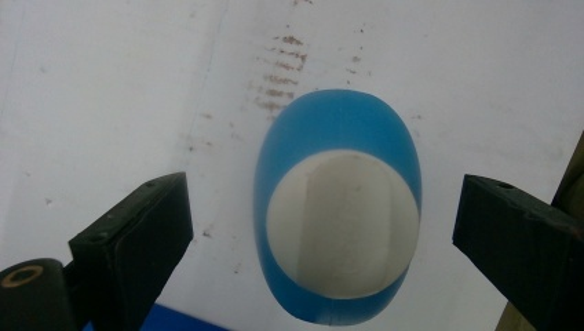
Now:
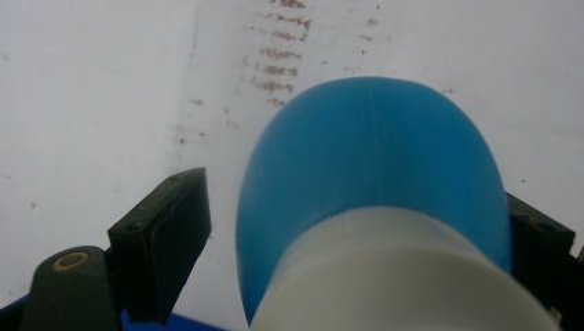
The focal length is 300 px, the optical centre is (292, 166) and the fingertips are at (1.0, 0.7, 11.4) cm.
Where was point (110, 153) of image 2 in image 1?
[125, 157]
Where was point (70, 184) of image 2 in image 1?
[85, 183]
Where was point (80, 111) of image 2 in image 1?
[102, 118]
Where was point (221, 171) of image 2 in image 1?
[223, 177]
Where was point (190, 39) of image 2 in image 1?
[205, 64]
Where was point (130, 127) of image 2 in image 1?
[145, 135]
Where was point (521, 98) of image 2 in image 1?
[474, 126]
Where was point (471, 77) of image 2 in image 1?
[435, 107]
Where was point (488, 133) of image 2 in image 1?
[448, 153]
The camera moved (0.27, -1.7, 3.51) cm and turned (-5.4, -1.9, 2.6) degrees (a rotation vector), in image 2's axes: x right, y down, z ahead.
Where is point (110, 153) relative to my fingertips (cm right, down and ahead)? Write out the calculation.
Same point in image 1: (125, 157)
Lens distortion: small
Corrected for the turn = (125, 157) rotated by (5.4, 1.9, -2.6) degrees = (136, 136)
Disparity in x = 136 - 110 = 26 px
Pixels from centre = 136 - 292 = -156 px
Depth = (focal length × move right - pixels from centre × move ahead) / disparity = (300 × 0.27 - (-156) × 3.51) / 26 = (81 - (-547.56)) / 26 = 628.56 / 26 = 24.2 cm
Right of the camera = (x - centre x) × depth / focal length = (110 - 292) × 24.2 / 300 = -14.7 cm
Down from the camera = (y - centre y) × depth / focal length = (153 - 166) × 24.2 / 300 = -1.0 cm
Offset = (right, down, depth) - fingertips = (-14.7, -1.0, 24.2) - (1.0, 0.7, 11.4) = (-15.7, -1.7, 12.8) cm
If I closed now, would that point be between the fingertips? no
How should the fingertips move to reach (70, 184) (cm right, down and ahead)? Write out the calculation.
Same point in image 1: (85, 183)
Lens distortion: small
Corrected for the turn = (85, 183) rotated by (5.4, 1.9, -2.6) degrees = (100, 164)
Disparity in x = 100 - 70 = 30 px
Pixels from centre = 100 - 292 = -192 px
Depth = (focal length × move right - pixels from centre × move ahead) / disparity = (300 × 0.27 - (-192) × 3.51) / 30 = (81 - (-673.92)) / 30 = 754.92 / 30 = 25.2 cm
Right of the camera ≈ -18.8 cm
Down from the camera ≈ 1.5 cm
Offset = (right, down, depth) - fingertips = (-18.8, 1.5, 25.2) - (1.0, 0.7, 11.4) = (-19.8, 0.8, 13.8) cm
If I closed now, would that point be between the fingertips? no
